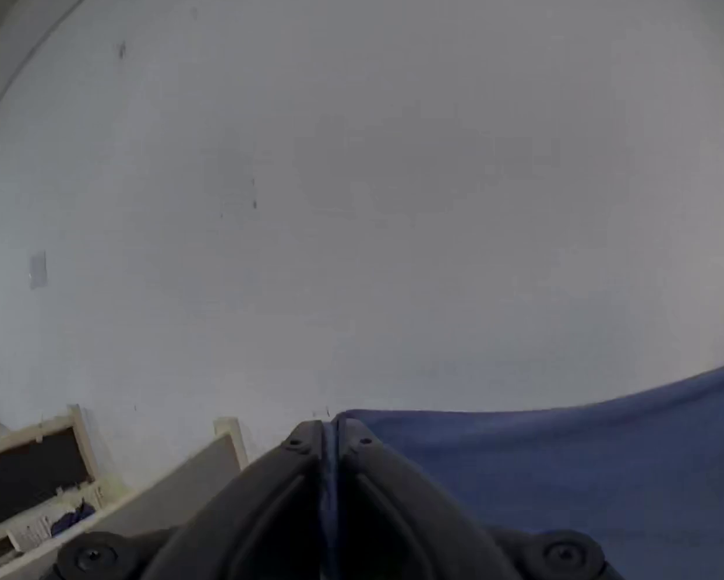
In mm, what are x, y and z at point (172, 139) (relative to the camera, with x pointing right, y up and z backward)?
(-588, 479, -858)

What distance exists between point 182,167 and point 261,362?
627 mm

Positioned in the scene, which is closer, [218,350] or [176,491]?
[176,491]

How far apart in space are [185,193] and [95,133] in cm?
65.9

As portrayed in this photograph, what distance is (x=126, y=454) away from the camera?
39.74 inches

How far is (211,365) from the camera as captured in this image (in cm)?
87.1

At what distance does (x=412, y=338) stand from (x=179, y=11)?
56.04 inches

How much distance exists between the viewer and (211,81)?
2.675 ft

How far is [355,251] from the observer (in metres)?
0.76

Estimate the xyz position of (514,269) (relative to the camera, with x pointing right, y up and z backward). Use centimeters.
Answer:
(33.7, 4.5, -68.9)

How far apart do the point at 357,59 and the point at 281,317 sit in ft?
2.29

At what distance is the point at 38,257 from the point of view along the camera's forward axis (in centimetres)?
109.1

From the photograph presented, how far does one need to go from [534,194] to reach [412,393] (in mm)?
534

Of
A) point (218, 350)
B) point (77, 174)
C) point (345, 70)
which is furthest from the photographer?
point (77, 174)

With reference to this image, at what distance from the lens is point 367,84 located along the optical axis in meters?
0.72

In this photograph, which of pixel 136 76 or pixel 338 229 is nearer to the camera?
pixel 338 229

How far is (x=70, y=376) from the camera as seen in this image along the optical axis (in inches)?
42.06

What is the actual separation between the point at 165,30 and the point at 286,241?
3.381ft

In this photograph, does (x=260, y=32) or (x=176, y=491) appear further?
(x=260, y=32)

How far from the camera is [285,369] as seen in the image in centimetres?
82.0

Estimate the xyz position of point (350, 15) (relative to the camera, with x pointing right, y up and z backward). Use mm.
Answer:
(-10, 757, -713)

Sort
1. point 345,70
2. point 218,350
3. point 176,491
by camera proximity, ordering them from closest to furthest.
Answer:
1. point 176,491
2. point 345,70
3. point 218,350

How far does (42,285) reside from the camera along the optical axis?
42.92 inches
